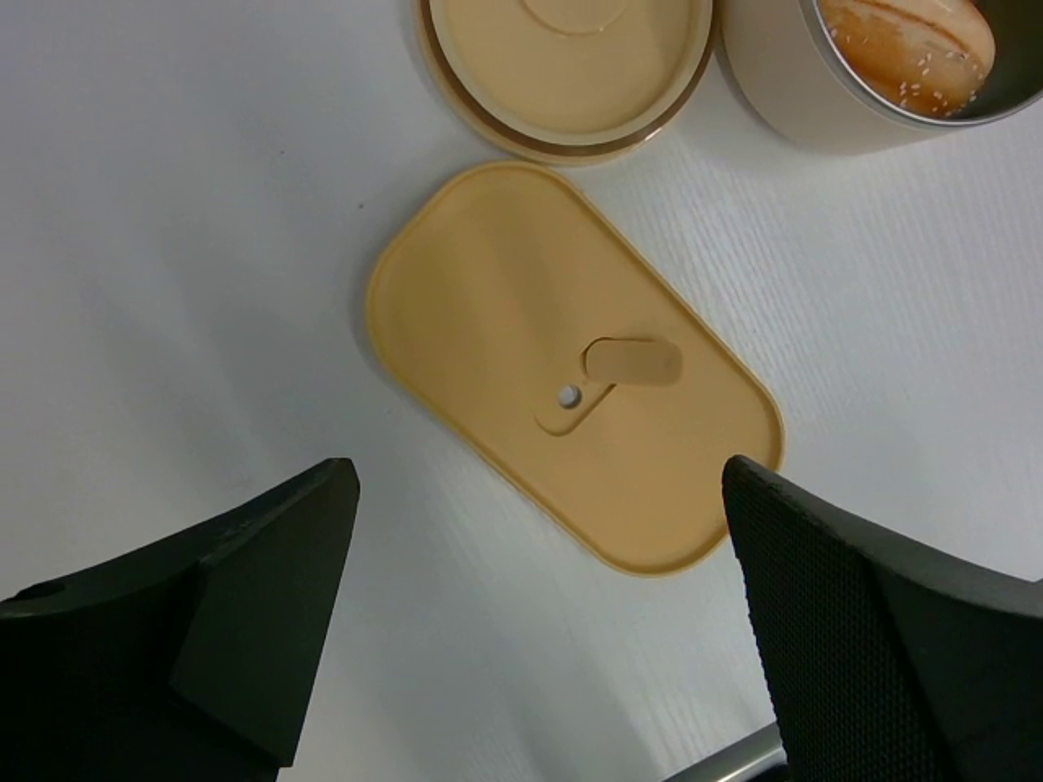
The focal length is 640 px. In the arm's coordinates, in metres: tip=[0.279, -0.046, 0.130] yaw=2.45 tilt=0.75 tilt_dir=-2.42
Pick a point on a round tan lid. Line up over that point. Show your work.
Round tan lid: pixel (563, 80)
Spot straight below the gripper: (499, 403)
Gap right in the picture ≈ 0.025 m
Gap up in the picture ≈ 0.123 m
Picture right, in the arm's axes = (cos(yaw), sin(yaw)) = (cos(2.45), sin(2.45)) = (-0.770, 0.638)
Picture up, in the arm's axes = (-sin(yaw), cos(yaw)) = (-0.638, -0.770)
Move = gap right × picture right + gap up × picture up = 0.025 × (-0.770, 0.638) + 0.123 × (-0.638, -0.770) = (-0.098, -0.079) m
Target = tip + move = (0.279, -0.046) + (-0.098, -0.079) = (0.181, -0.125) m
Distance to move = √((-0.098)² + (-0.079)²) = 0.126 m
Lined up to begin with (within 0.02 m)? 0.126 ≥ 0.02, so no
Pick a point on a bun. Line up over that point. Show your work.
Bun: pixel (924, 52)
Spot straight below the gripper: (499, 403)
Gap right in the picture ≈ 0.138 m
Gap up in the picture ≈ 0.121 m
Picture right, in the arm's axes = (cos(yaw), sin(yaw)) = (cos(2.45), sin(2.45)) = (-0.770, 0.638)
Picture up, in the arm's axes = (-sin(yaw), cos(yaw)) = (-0.638, -0.770)
Move = gap right × picture right + gap up × picture up = 0.138 × (-0.770, 0.638) + 0.121 × (-0.638, -0.770) = (-0.183, -0.005) m
Target = tip + move = (0.279, -0.046) + (-0.183, -0.005) = (0.096, -0.051) m
Distance to move = √((-0.183)² + (-0.005)²) = 0.183 m
Lined up to begin with (within 0.02 m)? 0.183 ≥ 0.02, so no
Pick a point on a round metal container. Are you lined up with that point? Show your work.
Round metal container: pixel (791, 72)
Spot straight below the gripper: (499, 403)
Gap right in the picture ≈ 0.101 m
Gap up in the picture ≈ 0.120 m
Picture right, in the arm's axes = (cos(yaw), sin(yaw)) = (cos(2.45), sin(2.45)) = (-0.770, 0.638)
Picture up, in the arm's axes = (-sin(yaw), cos(yaw)) = (-0.638, -0.770)
Move = gap right × picture right + gap up × picture up = 0.101 × (-0.770, 0.638) + 0.120 × (-0.638, -0.770) = (-0.154, -0.028) m
Target = tip + move = (0.279, -0.046) + (-0.154, -0.028) = (0.125, -0.074) m
Distance to move = √((-0.154)² + (-0.028)²) = 0.157 m
Lined up (within 0.02 m)? 0.157 ≥ 0.02, so no
